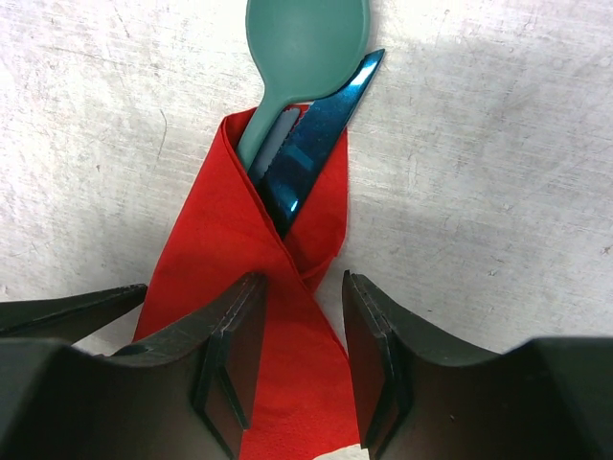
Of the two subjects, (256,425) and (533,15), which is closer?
(533,15)

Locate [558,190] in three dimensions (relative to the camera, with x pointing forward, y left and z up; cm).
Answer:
(12.5, -8.5, 1.3)

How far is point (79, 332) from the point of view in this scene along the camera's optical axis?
0.159 metres

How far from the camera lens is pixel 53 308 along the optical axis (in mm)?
143

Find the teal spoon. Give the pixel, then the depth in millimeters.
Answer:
(308, 38), 119 millimeters

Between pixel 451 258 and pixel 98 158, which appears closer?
pixel 451 258

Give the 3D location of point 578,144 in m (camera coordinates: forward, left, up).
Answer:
(0.119, -0.087, 0.027)

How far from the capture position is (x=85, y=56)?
0.150 m

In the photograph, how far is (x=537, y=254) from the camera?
13.3 cm

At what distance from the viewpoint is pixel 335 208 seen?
14.4 centimetres

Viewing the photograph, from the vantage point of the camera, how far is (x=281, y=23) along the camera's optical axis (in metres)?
0.120

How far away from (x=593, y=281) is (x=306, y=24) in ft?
0.430

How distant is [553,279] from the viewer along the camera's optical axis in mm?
135

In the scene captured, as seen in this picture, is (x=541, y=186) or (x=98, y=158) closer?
(x=541, y=186)

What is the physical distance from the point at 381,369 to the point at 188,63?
0.126 metres

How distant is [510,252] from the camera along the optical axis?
135 millimetres

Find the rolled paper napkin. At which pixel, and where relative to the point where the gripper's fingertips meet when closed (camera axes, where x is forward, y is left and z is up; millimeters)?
(206,248), offset (4, 37, 11)

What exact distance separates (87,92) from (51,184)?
51 mm

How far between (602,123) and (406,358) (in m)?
0.105
